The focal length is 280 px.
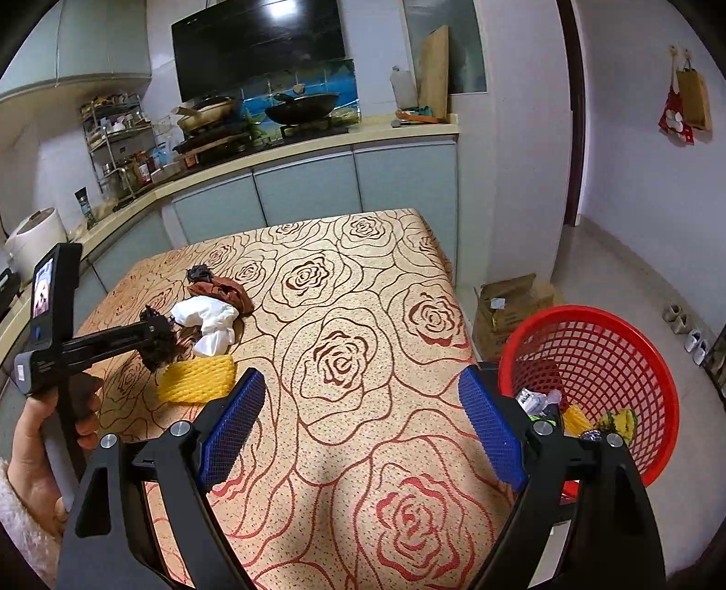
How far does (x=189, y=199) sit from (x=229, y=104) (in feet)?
1.487

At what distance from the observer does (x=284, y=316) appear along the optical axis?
29.1cm

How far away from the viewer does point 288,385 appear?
0.717 feet

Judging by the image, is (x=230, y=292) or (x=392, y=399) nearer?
(x=392, y=399)

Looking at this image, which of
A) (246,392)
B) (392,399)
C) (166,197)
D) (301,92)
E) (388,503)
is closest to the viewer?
(246,392)

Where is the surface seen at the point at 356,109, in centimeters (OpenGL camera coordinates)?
(-3.1, 95.6, -123.0)

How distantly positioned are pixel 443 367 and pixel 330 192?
882mm

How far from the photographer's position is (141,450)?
57 mm

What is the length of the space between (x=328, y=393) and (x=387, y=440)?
0.202 ft

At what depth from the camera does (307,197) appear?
96.5 cm

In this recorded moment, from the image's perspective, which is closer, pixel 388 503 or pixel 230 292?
pixel 388 503

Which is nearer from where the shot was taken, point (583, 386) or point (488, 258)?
point (583, 386)

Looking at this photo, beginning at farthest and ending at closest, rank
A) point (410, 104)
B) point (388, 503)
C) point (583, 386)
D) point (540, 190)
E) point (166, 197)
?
point (410, 104) > point (166, 197) > point (540, 190) > point (583, 386) > point (388, 503)

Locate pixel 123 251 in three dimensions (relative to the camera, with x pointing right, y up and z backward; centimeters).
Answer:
(-78.8, 14.7, -67.4)

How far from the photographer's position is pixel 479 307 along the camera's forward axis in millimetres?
977

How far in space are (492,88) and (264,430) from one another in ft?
2.868

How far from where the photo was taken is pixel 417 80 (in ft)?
3.535

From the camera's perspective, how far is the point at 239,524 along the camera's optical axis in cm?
12.5

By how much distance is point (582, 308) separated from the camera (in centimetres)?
23.9

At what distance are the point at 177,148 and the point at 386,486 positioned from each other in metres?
1.297

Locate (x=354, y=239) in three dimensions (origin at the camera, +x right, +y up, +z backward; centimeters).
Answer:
(-1.2, 8.2, -41.2)

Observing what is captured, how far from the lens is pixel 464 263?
111.9 centimetres

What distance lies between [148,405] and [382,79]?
5.147 ft
